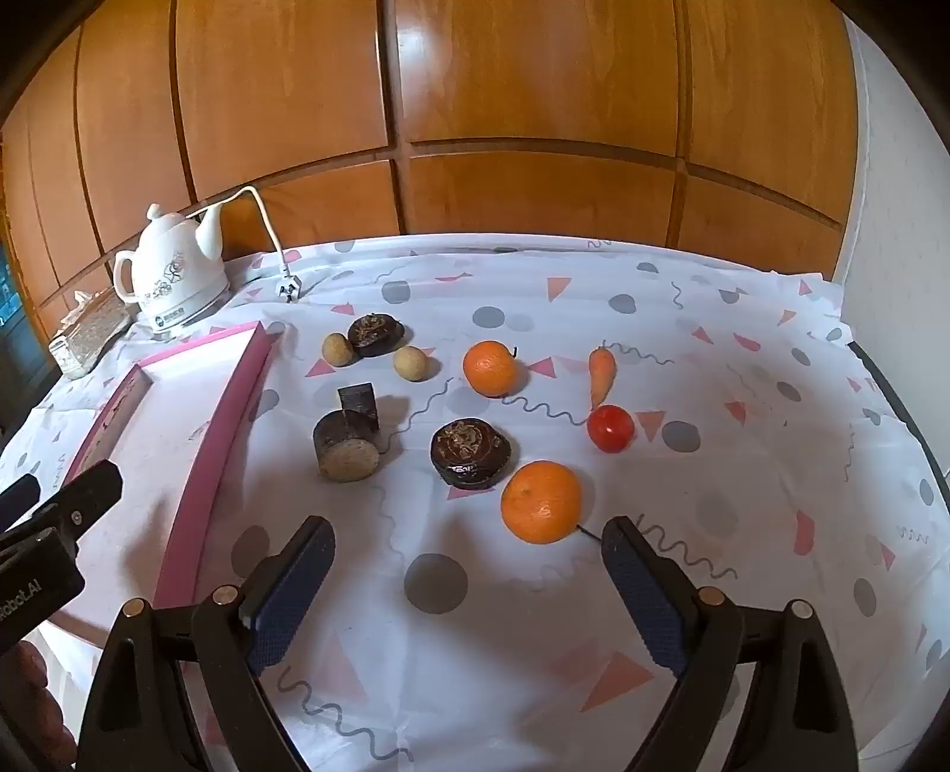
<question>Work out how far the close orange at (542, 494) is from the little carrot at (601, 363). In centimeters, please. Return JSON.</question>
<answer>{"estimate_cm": 14.2}</answer>
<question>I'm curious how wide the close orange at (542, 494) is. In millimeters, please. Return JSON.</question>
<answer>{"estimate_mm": 38}</answer>
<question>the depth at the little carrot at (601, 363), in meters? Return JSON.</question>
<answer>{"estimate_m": 0.260}</answer>
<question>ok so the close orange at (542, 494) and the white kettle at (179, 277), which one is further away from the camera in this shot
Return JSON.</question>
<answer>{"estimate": "white kettle"}</answer>
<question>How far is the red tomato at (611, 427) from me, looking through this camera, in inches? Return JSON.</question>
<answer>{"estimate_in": 8.1}</answer>
